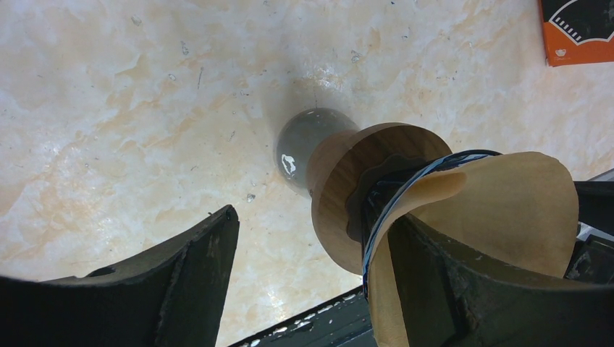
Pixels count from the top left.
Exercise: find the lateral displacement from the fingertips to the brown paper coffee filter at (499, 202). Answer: right by 81 mm
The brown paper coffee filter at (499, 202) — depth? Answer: 134 mm
